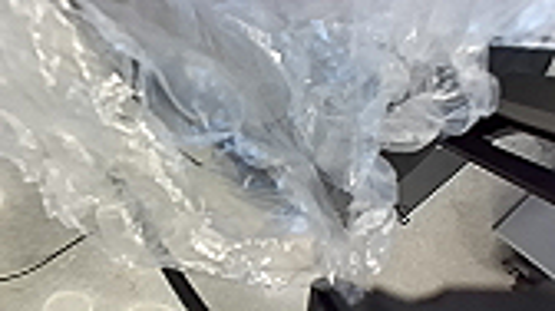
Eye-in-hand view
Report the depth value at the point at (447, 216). It's about 112.6 cm away.
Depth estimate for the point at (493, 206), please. Approximately 117.1 cm.
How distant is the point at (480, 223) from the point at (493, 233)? 11.4 cm
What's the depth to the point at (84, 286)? 83.9 cm, roughly.
